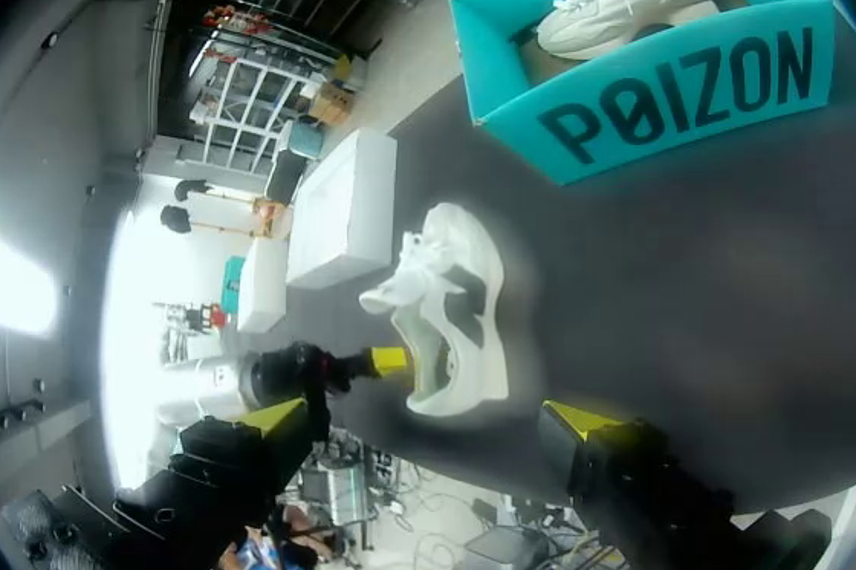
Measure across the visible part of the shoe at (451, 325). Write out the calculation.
Physical size ≈ 23.9 cm
Edges: (409, 233), (486, 400)
Size in the image = sqrt((486 - 409)^2 + (400 - 233)^2) = 184 px
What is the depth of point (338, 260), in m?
0.598
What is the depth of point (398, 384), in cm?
56.1
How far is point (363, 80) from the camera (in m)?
2.846
